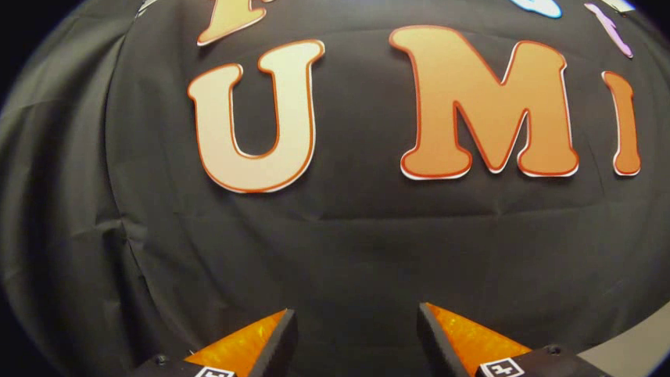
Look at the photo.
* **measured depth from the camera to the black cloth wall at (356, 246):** 0.41 metres.
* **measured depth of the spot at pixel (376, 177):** 0.38 metres.
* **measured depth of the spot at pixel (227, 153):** 0.44 metres.
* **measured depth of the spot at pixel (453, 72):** 0.33 metres.
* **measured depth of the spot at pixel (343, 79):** 0.37 metres.
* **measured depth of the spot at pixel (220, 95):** 0.43 metres.
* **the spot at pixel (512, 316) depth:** 0.36 metres.
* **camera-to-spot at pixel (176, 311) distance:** 0.53 metres.
